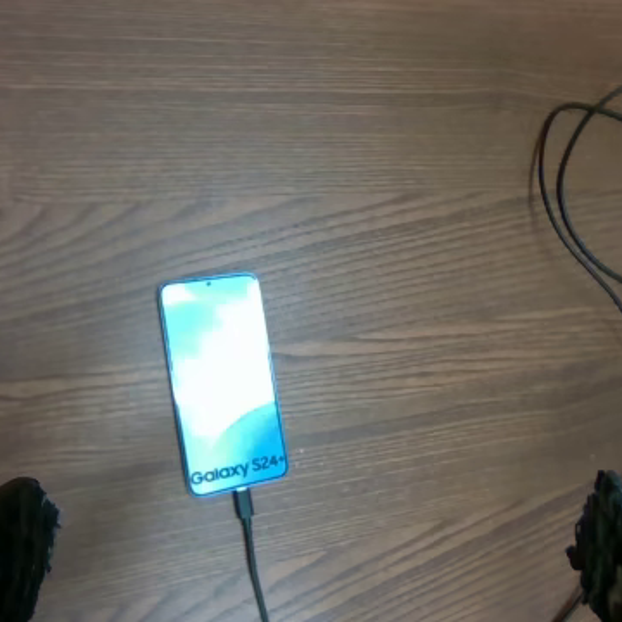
the phone seen at (213, 317) left-right offset	3.3 inches to the left
viewer distance to the phone seen at (213, 317)	16.7 inches
